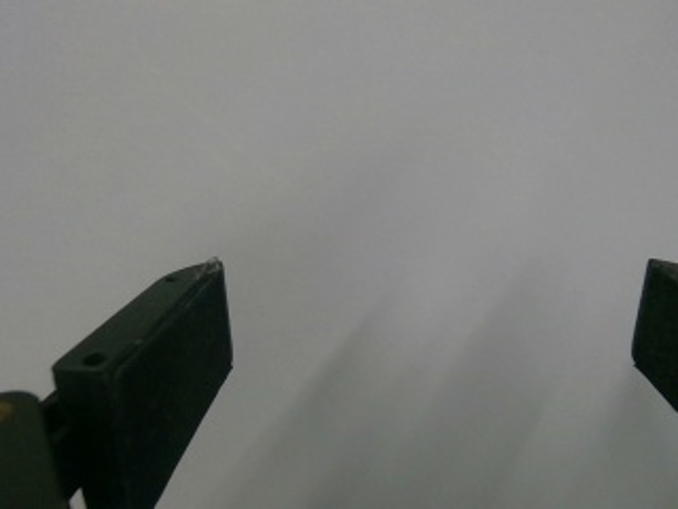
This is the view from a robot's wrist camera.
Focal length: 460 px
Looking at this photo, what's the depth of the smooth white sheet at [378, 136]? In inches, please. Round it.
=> 7 inches
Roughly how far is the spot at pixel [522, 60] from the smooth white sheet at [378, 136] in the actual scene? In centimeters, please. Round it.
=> 7 centimeters
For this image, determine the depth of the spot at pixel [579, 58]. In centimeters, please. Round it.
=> 17 centimeters
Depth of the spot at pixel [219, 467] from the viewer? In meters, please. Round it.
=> 0.13 meters
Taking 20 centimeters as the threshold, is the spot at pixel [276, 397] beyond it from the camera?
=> nope
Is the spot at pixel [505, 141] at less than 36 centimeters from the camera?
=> yep
